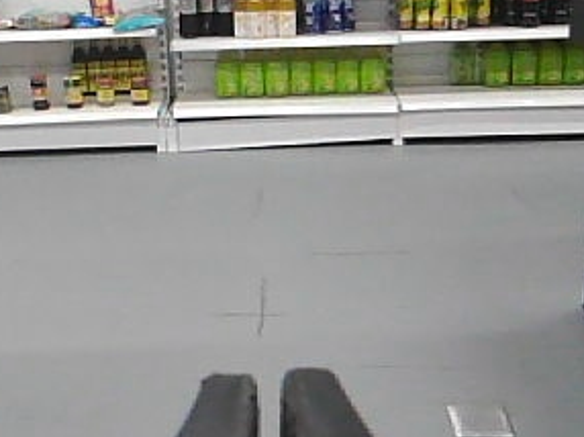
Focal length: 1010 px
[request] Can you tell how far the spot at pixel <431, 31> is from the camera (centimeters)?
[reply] 390.5
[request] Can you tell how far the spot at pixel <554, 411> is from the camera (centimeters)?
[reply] 203.2
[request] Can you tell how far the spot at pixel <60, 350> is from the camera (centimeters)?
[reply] 231.8
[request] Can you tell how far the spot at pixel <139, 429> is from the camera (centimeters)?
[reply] 198.5
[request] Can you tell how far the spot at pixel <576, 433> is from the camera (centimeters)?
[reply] 195.0
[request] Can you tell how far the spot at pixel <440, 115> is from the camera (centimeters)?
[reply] 390.4
